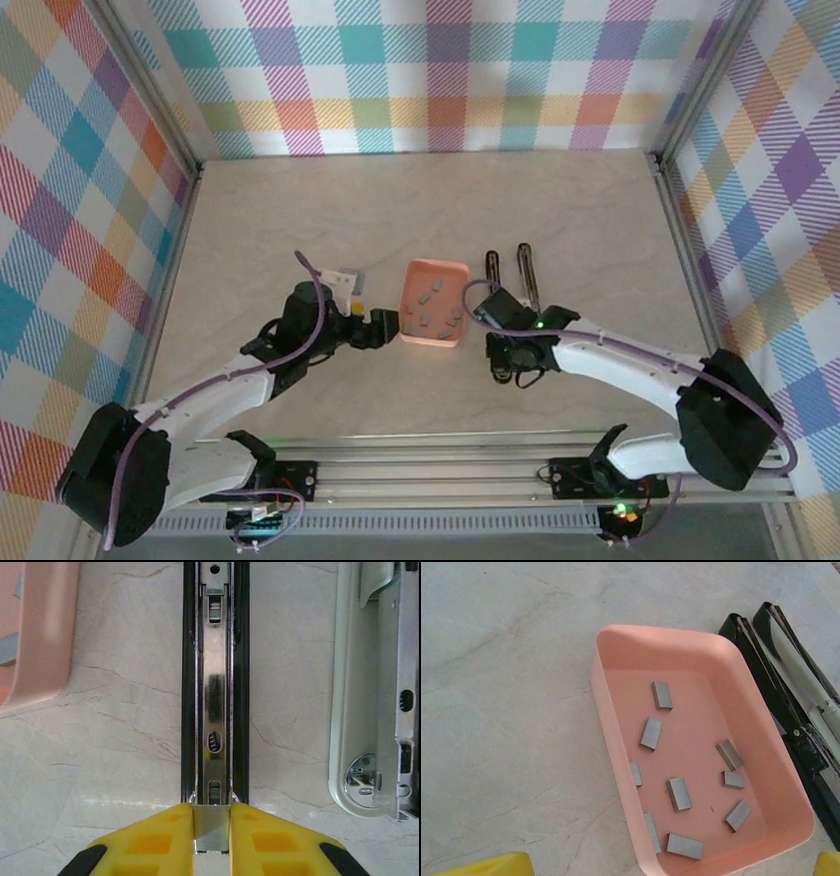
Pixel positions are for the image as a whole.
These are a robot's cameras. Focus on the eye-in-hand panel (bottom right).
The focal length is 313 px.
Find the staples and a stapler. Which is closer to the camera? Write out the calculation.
Staples: at (679, 793), depth: about 22.9 cm
Stapler: at (835, 726), depth: about 34.0 cm
Comparison: 22.9 < 34.0
Closer to the camera: staples
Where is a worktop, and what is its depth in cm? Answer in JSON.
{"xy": [516, 719], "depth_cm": 20.7}
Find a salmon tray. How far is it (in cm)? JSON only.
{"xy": [614, 731], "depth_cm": 19.4}
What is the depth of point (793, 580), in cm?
50.1
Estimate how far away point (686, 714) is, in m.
0.273
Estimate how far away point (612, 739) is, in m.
0.203
